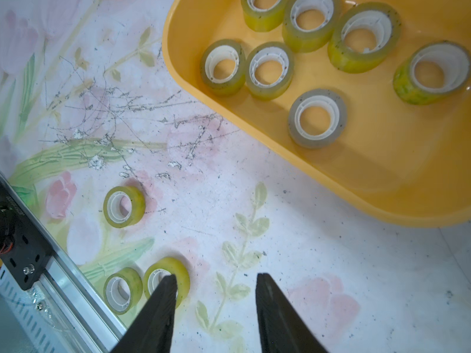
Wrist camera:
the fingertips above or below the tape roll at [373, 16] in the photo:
below
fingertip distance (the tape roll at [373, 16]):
231mm
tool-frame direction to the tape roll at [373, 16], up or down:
up
